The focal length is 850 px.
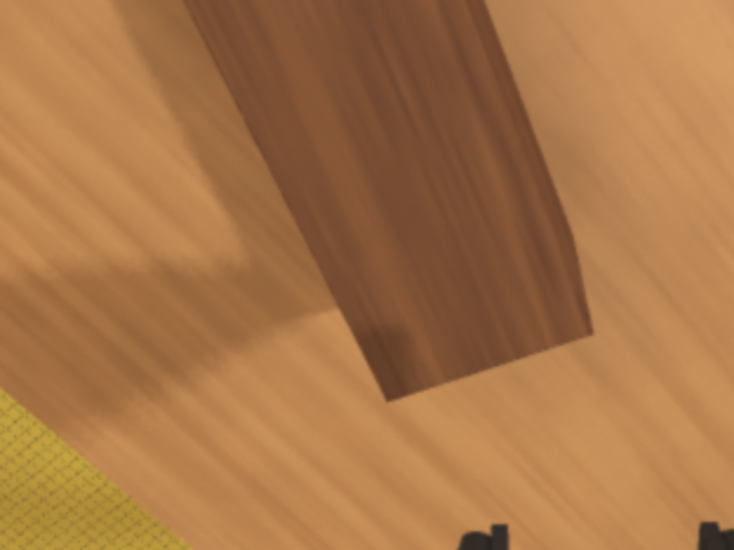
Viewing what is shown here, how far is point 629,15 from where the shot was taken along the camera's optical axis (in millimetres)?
181

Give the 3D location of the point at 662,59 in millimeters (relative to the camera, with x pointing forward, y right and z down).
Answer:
(184, 67, -49)

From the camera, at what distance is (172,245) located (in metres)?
0.222

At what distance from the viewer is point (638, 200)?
7.83 inches

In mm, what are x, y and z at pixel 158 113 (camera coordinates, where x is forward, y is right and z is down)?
(208, -48, -38)

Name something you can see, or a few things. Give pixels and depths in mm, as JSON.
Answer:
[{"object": "block", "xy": [365, 66], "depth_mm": 143}]

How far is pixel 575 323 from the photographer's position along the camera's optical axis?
0.158 metres

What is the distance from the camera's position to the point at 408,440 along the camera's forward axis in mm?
238

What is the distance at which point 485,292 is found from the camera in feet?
0.518

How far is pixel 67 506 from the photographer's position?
44.91 inches

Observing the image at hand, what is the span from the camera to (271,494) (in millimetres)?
252
